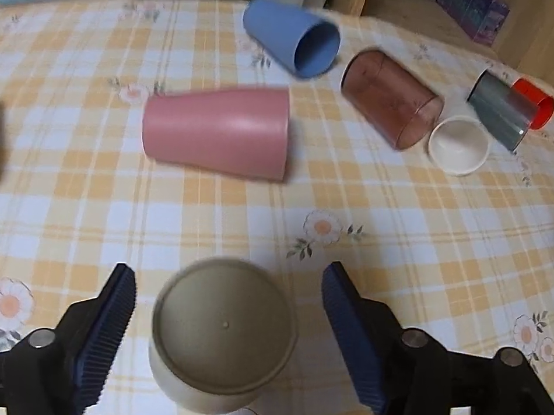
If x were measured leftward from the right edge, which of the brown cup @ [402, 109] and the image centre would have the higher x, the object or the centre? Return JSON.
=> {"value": "the centre"}
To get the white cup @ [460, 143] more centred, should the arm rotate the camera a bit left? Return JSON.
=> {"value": "no"}
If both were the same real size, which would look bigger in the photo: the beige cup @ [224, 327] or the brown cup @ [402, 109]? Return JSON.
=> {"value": "the beige cup"}
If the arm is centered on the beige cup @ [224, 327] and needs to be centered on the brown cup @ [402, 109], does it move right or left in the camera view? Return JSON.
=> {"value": "right"}
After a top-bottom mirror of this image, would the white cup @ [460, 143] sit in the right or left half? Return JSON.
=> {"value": "right"}
